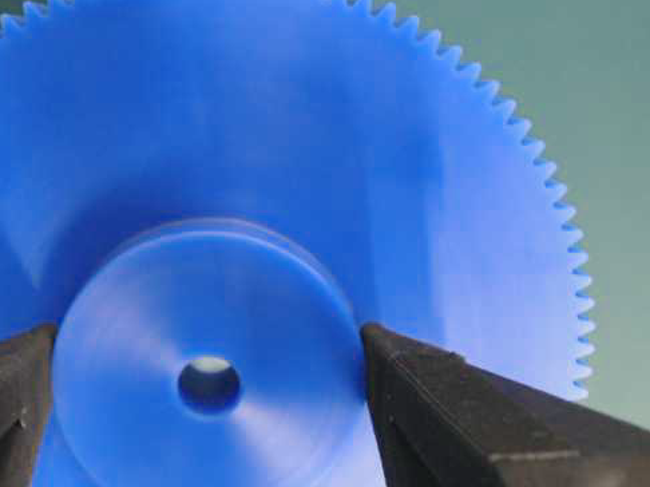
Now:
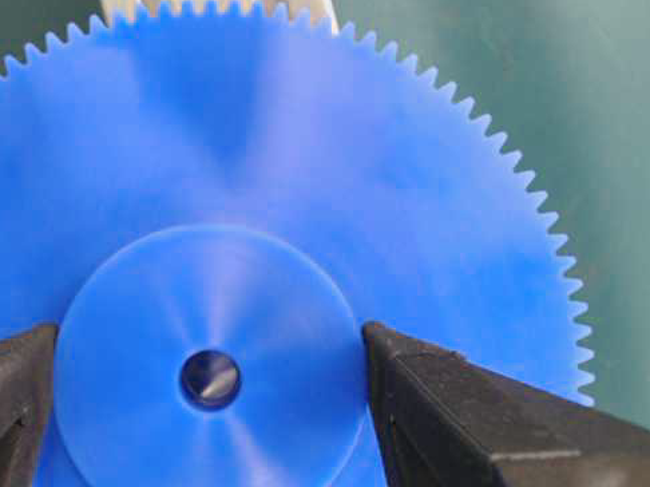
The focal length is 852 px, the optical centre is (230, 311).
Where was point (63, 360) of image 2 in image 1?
moved
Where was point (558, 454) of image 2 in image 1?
on the gripper
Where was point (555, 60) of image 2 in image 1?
out of view
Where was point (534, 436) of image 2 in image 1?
on the gripper
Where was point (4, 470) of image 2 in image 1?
on the gripper
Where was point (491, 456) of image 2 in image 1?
on the gripper
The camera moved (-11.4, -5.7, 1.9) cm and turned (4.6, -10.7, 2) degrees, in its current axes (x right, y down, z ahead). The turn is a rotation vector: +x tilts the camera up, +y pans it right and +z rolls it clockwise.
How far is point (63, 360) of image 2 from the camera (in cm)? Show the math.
Same point in image 1: it moved, so can't triangulate
Depth ≈ 16.6 cm
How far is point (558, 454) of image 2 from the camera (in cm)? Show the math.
Same point in image 1: it moves with the camera, so can't triangulate
Depth ≈ 9.5 cm
